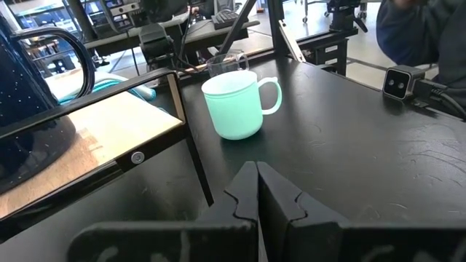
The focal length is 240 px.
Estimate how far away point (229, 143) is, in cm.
37.9
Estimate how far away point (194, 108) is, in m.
0.52
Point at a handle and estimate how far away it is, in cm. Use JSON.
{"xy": [57, 32], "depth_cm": 16.2}
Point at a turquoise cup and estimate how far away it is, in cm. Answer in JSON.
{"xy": [243, 102], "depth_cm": 34.5}
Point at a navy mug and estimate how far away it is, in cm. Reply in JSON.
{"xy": [31, 150], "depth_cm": 13.2}
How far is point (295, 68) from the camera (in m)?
0.60
